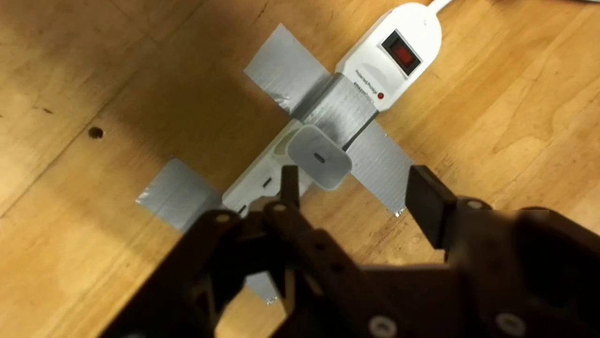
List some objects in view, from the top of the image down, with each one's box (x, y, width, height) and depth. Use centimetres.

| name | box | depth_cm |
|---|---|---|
| white power adapter | [336, 0, 114, 111] | 24.9 |
| silver duct tape strip | [244, 24, 86, 89] | 27.0 |
| silver duct tape strip | [292, 73, 86, 77] | 25.6 |
| white power strip | [223, 119, 129, 97] | 21.0 |
| silver duct tape strip | [347, 121, 67, 95] | 30.1 |
| silver duct tape strip | [136, 158, 86, 74] | 27.7 |

